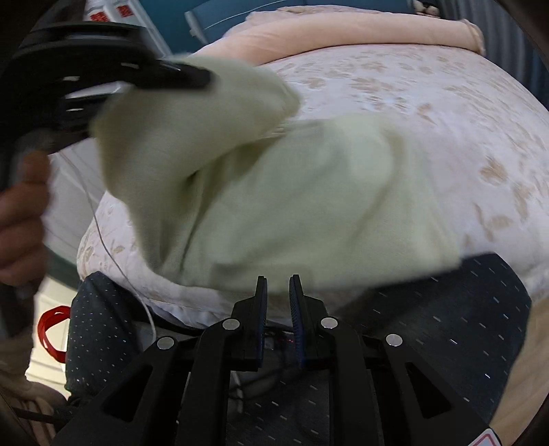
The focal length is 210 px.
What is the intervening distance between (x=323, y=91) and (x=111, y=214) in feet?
1.913

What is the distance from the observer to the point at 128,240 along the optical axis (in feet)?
1.097

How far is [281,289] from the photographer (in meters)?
0.167

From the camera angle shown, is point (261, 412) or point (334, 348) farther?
point (261, 412)

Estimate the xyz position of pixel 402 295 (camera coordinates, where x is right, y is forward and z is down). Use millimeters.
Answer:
(113, 160, 57)

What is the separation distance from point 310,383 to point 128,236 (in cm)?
38.6

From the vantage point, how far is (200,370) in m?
0.051

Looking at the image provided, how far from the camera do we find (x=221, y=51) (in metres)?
0.633

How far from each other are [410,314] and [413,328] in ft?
0.044

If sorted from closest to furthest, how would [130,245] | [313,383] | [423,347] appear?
[423,347], [313,383], [130,245]

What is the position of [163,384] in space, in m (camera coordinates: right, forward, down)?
(-0.033, 0.044, 0.045)

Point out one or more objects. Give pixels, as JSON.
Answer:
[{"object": "rolled peach blanket", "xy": [342, 27]}, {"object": "floral bedspread", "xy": [446, 102]}, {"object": "garment", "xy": [274, 192]}]

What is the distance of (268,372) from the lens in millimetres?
191

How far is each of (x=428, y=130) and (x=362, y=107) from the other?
0.412 ft

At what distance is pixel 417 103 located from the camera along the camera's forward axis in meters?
0.277

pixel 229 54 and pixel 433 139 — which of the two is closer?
pixel 433 139

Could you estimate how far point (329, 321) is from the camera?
76mm

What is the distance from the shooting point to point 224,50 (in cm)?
63.0
